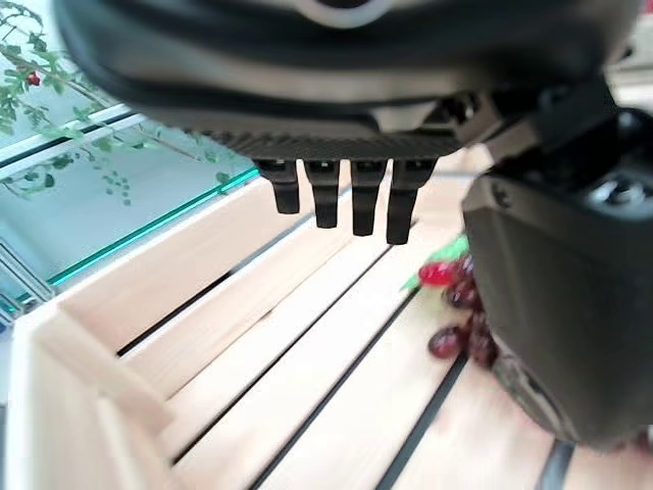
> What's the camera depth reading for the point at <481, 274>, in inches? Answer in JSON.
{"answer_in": 3.2}
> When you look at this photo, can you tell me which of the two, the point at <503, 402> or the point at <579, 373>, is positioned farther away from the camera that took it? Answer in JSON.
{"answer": "point at <503, 402>"}
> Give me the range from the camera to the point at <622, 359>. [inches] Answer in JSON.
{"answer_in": 2.6}
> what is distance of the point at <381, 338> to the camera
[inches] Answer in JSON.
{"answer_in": 9.6}
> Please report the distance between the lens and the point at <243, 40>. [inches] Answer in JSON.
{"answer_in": 1.8}
